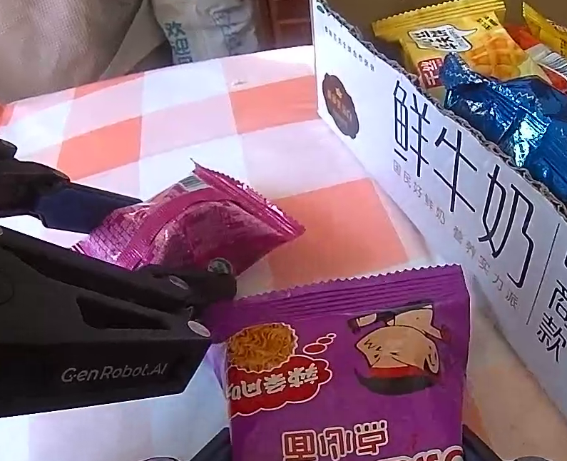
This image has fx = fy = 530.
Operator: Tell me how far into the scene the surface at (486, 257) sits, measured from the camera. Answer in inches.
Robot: 6.7 in
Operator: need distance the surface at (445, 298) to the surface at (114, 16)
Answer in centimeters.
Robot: 65.3 cm
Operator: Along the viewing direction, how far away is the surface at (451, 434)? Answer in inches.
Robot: 4.3 in
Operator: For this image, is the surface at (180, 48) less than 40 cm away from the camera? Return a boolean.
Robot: False
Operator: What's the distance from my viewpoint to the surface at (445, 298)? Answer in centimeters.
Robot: 14.7 cm
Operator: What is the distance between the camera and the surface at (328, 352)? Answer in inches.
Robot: 5.3 in
